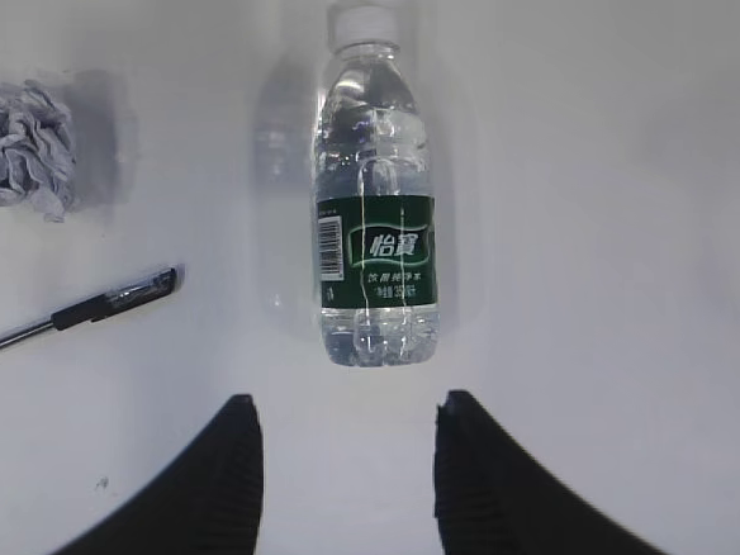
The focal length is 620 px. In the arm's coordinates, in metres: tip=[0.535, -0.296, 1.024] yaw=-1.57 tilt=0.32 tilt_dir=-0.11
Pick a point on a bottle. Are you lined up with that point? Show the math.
Bottle: at (370, 151)
Going straight down, the gripper lands at: (327, 289)
Gap right in the image ≈ 0.021 m
Gap up in the image ≈ 0.067 m
Image right, in the arm's axes = (cos(yaw), sin(yaw)) = (cos(-1.57), sin(-1.57)) = (0.001, -1.000)
Image up, in the arm's axes = (-sin(yaw), cos(yaw)) = (1.000, 0.001)
Move = gap right · image right + gap up · image up = 0.021 · (0.001, -1.000) + 0.067 · (1.000, 0.001) = (0.067, -0.021) m
Target = tip + move = (0.535, -0.296) + (0.067, -0.021) = (0.602, -0.317) m
Distance to move = √(0.067² + (-0.021)²) = 0.070 m
Lined up (within 0.02 m)? 0.070 ≥ 0.02, so no
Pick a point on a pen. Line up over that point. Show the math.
Pen: at (119, 300)
Going straight down, the gripper lands at: (327, 289)
Gap right in the image ≈ -0.111 m
Gap up in the image ≈ -0.009 m
Image right, in the arm's axes = (cos(yaw), sin(yaw)) = (cos(-1.57), sin(-1.57)) = (0.001, -1.000)
Image up, in the arm's axes = (-sin(yaw), cos(yaw)) = (1.000, 0.001)
Move = gap right · image right + gap up · image up = -0.111 · (0.001, -1.000) + (-0.009) · (1.000, 0.001) = (-0.009, 0.111) m
Target = tip + move = (0.535, -0.296) + (-0.009, 0.111) = (0.526, -0.185) m
Distance to move = √((-0.009)² + 0.111²) = 0.111 m
Lined up before moving (within 0.02 m)? 0.111 ≥ 0.02, so no
